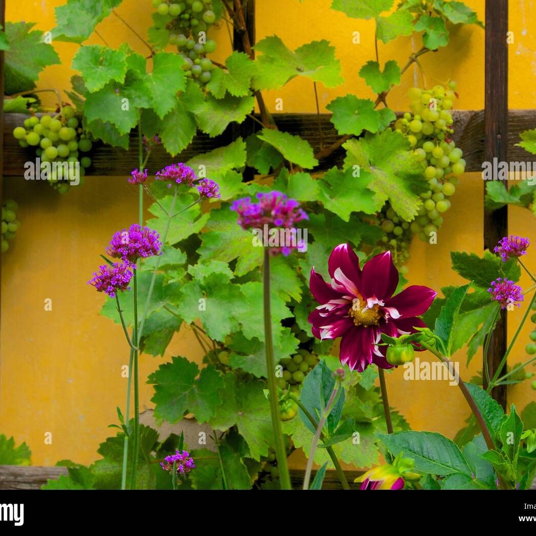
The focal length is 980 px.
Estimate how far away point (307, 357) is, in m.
1.54
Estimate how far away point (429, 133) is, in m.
1.57
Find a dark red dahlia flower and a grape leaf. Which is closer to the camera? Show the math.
Dark red dahlia flower: at (364, 306), depth ≈ 76.5 cm
Grape leaf: at (389, 169), depth ≈ 154.1 cm
Compare the depths: 76.5 < 154.1
Closer to the camera: dark red dahlia flower
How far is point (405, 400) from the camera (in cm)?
170.2
